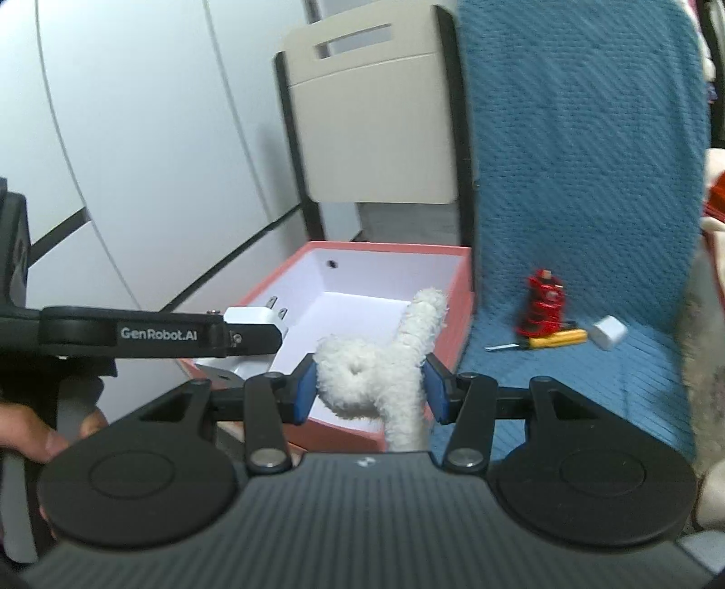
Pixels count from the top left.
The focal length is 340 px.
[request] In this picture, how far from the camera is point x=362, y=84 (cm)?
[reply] 41.8
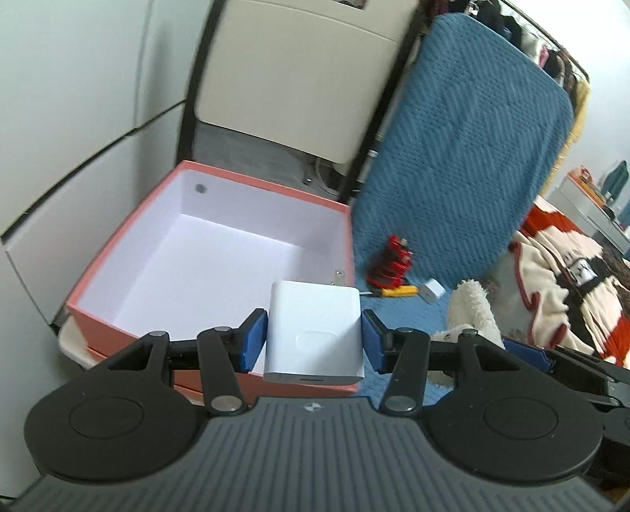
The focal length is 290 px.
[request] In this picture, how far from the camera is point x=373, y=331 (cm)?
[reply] 12.0
